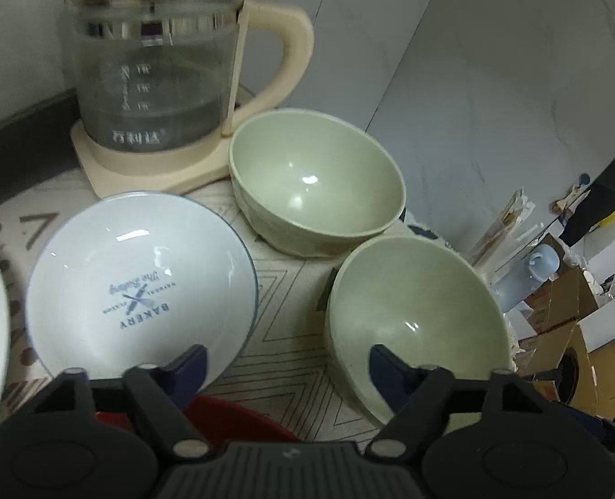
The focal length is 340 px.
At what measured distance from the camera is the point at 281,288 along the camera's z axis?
27.0 cm

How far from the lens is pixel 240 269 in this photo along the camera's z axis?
242 mm

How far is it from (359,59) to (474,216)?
0.515 metres

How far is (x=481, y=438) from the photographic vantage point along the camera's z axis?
0.186ft

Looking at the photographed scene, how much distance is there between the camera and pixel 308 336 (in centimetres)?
25.2

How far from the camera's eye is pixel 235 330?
22.0 cm

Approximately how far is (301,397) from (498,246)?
56.2cm

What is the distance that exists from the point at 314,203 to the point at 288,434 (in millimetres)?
235

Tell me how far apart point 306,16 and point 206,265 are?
0.223m

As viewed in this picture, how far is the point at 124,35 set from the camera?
0.166m

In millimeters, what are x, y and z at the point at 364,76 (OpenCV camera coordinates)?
(141, -425, 738)

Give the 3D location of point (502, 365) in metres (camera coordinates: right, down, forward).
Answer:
(0.147, 0.083, 0.209)

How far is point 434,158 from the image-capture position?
873 millimetres

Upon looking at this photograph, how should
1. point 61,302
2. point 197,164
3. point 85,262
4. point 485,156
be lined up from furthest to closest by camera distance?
point 485,156, point 197,164, point 85,262, point 61,302

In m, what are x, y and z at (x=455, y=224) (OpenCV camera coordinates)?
(0.432, -0.078, 0.918)

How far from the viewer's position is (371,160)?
307mm

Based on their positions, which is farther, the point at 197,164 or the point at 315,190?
the point at 315,190

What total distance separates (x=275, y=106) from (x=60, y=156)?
0.766 feet

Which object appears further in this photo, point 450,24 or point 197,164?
point 450,24

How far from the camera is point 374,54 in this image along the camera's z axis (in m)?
0.692

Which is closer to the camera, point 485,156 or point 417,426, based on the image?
point 417,426

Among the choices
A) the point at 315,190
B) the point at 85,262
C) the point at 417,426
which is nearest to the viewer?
the point at 417,426

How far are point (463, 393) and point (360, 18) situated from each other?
696 millimetres
